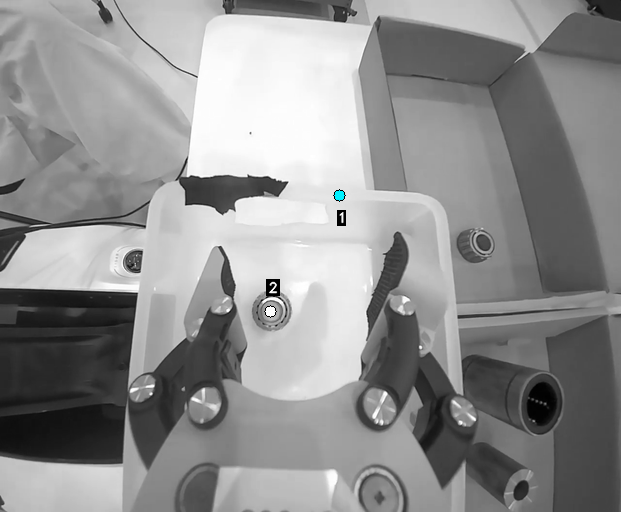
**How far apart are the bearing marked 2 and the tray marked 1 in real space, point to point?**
12.5 cm.

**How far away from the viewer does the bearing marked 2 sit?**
21.8 cm.

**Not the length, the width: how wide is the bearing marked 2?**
3.6 cm.

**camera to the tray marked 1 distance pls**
15.9 cm.

